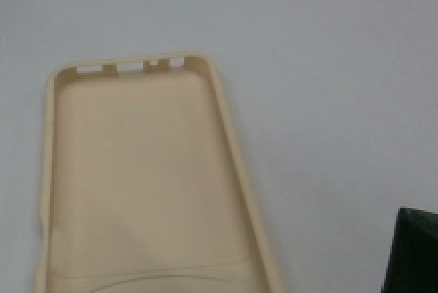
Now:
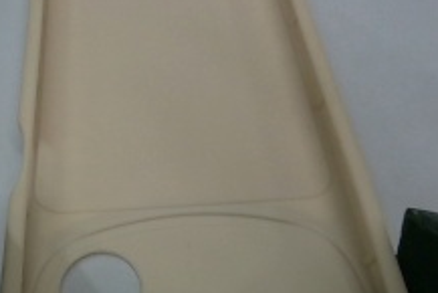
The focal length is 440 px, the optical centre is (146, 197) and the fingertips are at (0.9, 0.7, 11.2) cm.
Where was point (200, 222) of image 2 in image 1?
[161, 283]
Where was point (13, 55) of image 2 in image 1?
[31, 166]
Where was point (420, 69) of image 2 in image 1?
[314, 173]
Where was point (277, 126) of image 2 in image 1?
[214, 215]
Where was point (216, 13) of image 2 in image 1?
[174, 134]
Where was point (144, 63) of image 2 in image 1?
[123, 171]
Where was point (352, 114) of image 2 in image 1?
[265, 206]
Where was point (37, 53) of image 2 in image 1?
[48, 164]
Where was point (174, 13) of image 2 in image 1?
[144, 134]
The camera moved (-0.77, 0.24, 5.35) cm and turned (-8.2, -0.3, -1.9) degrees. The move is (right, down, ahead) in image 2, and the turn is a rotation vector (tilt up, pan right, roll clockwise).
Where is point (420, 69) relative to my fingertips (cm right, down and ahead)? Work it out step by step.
In image 1: (314, 173)
Lens distortion: small
Without the rotation = (314, 173) rotated by (8.2, 0.3, 1.9) degrees = (321, 115)
Shift in x = 321 - 420 = -99 px
Pixels from centre = 321 - 146 = 175 px
Depth = (focal length * move right - pixels from centre * move ahead) / shift = (440 * (-0.77) - 175 * 5.35) / (-99) = (-338.8 - 936.25) / (-99) = -1275.05 / (-99) = 12.9 cm
Right of the camera = (x - centre x) * depth / focal length = (420 - 146) * 12.9 / 440 = 8.0 cm
Down from the camera = (y - centre y) * depth / focal length = (69 - 197) * 12.9 / 440 = -3.8 cm
Offset = (right, down, depth) - fingertips = (8.0, -3.8, 12.9) - (0.9, 0.7, 11.2) = (7.1, -4.5, 1.7) cm
If I closed now, would that point be between the fingertips? no
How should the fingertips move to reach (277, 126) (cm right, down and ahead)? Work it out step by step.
In image 1: (214, 215)
Lens distortion: small
Without the rotation = (214, 215) rotated by (8.2, 0.3, 1.9) degrees = (217, 154)
Shift in x = 217 - 277 = -60 px
Pixels from centre = 217 - 146 = 71 px
Depth = (focal length * move right - pixels from centre * move ahead) / shift = (440 * (-0.77) - 71 * 5.35) / (-60) = (-338.8 - 379.85) / (-60) = -718.65 / (-60) = 12.0 cm
Right of the camera = (x - centre x) * depth / focal length = (277 - 146) * 12.0 / 440 = 3.6 cm
Down from the camera = (y - centre y) * depth / focal length = (126 - 197) * 12.0 / 440 = -1.9 cm
Offset = (right, down, depth) - fingertips = (3.6, -1.9, 12.0) - (0.9, 0.7, 11.2) = (2.7, -2.6, 0.8) cm
If I closed now, would that point be between the fingertips? no
